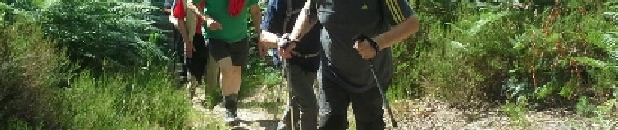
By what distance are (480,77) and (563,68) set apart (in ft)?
2.24

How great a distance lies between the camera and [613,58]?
679cm

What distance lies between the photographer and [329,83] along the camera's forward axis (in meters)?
5.22

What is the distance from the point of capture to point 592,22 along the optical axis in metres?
7.82

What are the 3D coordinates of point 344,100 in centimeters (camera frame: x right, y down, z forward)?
(20, 21, 526)

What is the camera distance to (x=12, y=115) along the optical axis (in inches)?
239

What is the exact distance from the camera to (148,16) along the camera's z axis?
10.6 metres

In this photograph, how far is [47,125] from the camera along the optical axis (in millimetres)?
6260

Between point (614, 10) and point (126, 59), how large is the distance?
479 centimetres

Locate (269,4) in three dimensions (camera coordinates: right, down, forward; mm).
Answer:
(-273, -420, 6216)

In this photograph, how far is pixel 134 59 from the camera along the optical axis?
30.5ft

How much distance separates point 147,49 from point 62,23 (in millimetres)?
932

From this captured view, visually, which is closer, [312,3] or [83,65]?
[312,3]

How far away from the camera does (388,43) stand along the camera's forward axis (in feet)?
15.4

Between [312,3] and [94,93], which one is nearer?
[312,3]

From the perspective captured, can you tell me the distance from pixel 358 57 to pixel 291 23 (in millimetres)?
1352

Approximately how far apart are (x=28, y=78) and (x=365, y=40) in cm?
291

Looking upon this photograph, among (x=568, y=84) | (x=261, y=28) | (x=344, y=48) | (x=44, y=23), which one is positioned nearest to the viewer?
(x=344, y=48)

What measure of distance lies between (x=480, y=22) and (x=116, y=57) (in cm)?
377

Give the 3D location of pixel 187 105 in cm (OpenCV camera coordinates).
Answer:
(-111, 37, 818)

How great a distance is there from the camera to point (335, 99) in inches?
205

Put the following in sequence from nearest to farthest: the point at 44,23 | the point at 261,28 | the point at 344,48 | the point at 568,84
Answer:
the point at 344,48
the point at 261,28
the point at 568,84
the point at 44,23

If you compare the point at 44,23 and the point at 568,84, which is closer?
the point at 568,84
